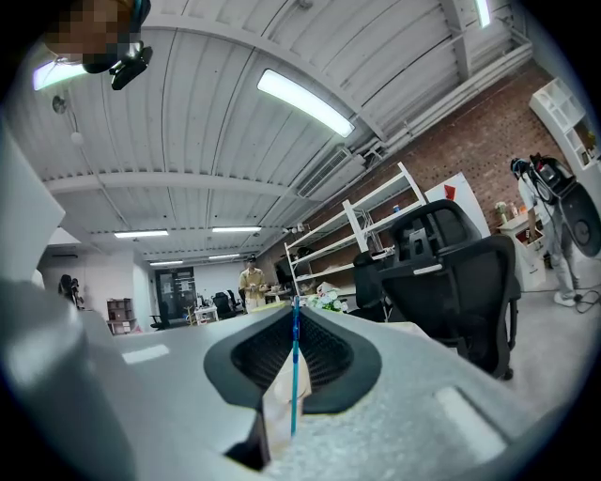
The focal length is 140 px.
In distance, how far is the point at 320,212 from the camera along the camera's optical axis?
3399mm

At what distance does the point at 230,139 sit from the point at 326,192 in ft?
6.53

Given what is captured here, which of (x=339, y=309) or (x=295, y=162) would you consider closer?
(x=339, y=309)

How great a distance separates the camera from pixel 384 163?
215.4 centimetres

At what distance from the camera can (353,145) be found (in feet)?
6.98

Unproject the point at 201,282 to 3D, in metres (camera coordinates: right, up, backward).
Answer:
(-3.591, -1.653, -4.512)

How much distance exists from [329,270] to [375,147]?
2.26 metres

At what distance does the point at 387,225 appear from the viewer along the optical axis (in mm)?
2078

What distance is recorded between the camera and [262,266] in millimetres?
5678

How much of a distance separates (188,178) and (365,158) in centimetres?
290.1

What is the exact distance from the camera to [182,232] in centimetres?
315.6

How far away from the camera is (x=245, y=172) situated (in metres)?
2.17

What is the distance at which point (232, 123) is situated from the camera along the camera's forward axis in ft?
4.38

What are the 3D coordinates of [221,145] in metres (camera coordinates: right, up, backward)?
(-1.025, 1.226, -1.543)

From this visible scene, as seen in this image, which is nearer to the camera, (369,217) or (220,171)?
(220,171)

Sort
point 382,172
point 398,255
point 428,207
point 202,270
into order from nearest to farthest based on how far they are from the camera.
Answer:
point 428,207, point 398,255, point 382,172, point 202,270

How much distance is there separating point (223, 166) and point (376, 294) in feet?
8.92
